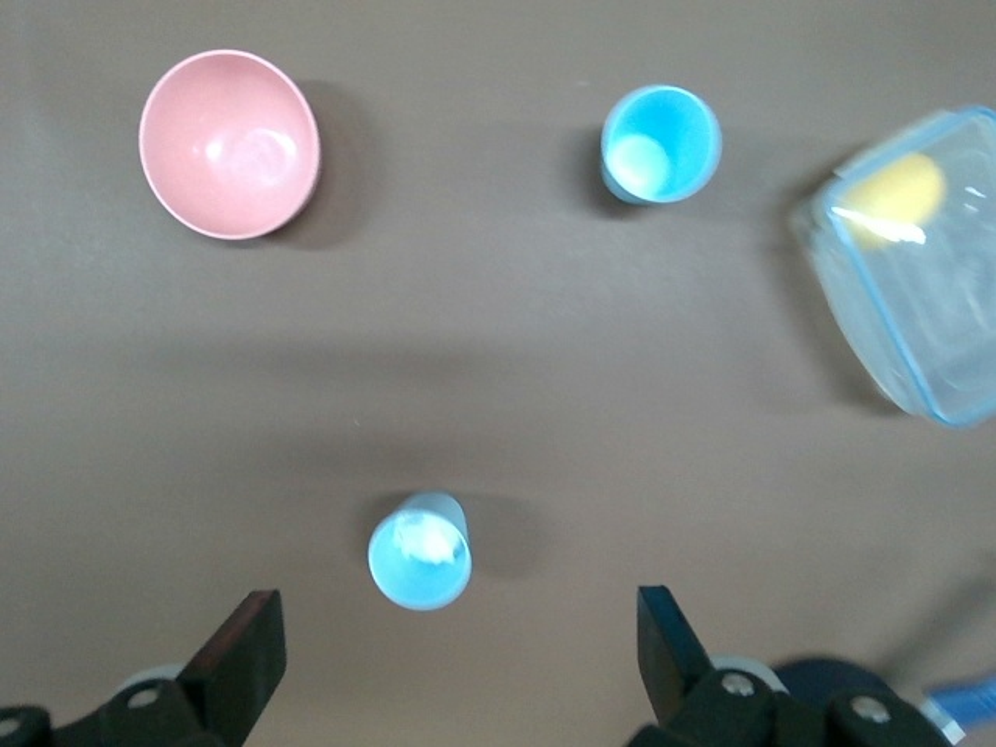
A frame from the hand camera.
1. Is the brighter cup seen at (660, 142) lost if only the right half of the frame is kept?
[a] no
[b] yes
[a] no
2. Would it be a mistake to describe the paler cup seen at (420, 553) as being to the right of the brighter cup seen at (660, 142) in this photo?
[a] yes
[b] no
[a] yes
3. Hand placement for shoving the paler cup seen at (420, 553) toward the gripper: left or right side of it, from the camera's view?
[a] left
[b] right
[a] left
